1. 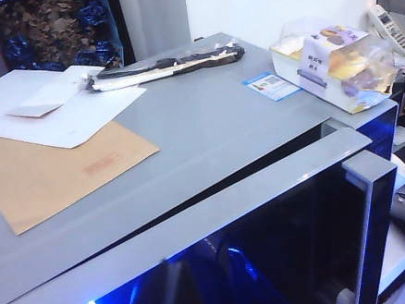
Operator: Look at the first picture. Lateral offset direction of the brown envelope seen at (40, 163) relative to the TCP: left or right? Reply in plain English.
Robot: Looks like left.
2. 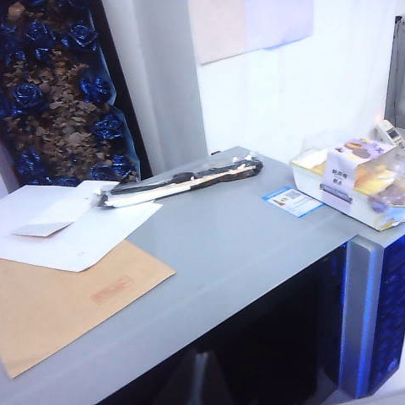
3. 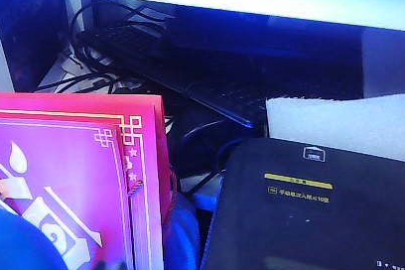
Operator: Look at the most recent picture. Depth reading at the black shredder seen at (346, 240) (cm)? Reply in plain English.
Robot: Maybe 42.9 centimeters.
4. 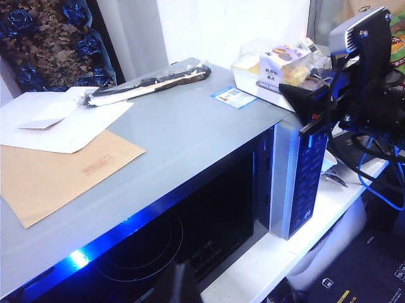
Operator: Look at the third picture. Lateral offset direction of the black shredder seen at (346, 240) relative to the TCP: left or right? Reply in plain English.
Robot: The answer is right.
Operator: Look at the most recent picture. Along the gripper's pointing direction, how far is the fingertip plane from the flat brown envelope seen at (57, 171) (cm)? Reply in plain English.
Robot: Roughly 21.3 centimeters.
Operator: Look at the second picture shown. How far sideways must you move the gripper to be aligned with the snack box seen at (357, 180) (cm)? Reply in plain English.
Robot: My estimate is 12.8 centimeters to the right.
